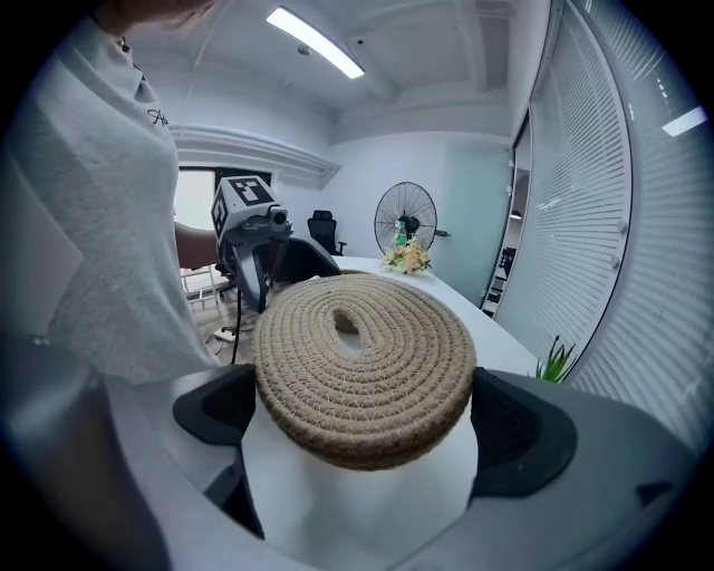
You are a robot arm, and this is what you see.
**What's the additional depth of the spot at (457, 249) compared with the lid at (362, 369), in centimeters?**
201.0 cm

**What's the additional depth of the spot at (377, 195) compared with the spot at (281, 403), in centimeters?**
244.2 cm

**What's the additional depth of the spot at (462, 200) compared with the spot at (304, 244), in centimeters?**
161.6 cm

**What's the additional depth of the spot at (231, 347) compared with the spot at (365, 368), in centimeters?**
109.5 cm

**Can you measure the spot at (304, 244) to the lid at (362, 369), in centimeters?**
22.4 cm

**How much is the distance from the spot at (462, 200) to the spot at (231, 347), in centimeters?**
298.6 cm

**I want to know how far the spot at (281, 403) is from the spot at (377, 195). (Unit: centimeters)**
288.9 cm

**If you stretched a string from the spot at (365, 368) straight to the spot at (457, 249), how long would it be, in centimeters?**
246.6 cm

